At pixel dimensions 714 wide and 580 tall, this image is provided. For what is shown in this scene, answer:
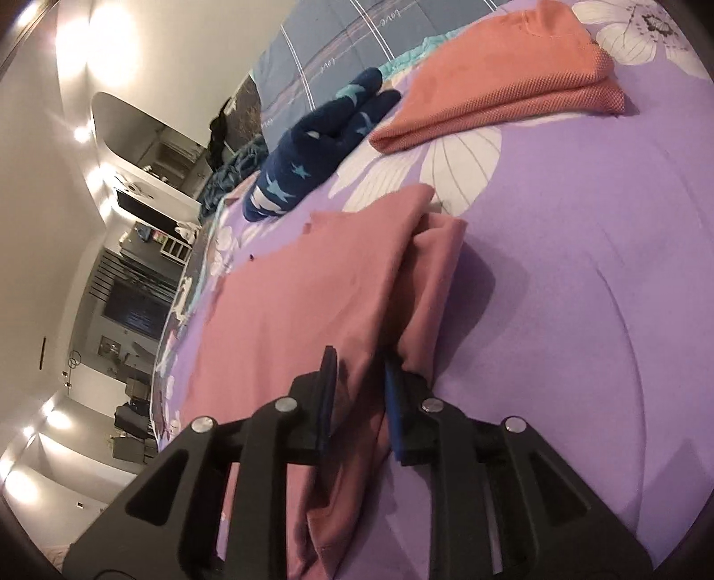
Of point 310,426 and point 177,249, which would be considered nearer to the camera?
point 310,426

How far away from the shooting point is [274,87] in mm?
823

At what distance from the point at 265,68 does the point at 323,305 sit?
1.157m

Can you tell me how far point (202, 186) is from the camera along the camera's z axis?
309.6 centimetres

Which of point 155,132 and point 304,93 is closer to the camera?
point 304,93

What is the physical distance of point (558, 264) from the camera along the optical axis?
7.3 cm

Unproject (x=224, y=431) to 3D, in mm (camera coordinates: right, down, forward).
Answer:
(-40, 44, 66)

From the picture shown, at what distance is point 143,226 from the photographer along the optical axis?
3.644 meters

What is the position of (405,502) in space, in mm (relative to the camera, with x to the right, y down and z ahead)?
(17, 78, 74)

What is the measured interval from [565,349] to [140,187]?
3.904m

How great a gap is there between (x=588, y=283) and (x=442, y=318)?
5.6cm

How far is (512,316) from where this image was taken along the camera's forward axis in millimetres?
79

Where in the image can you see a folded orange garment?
(504, 85)

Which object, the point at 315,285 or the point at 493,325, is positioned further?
the point at 315,285

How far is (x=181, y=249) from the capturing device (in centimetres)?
395.3

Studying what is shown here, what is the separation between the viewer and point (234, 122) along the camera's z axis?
112.1cm

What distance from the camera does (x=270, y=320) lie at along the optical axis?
0.713 feet

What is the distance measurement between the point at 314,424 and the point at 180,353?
2.713ft
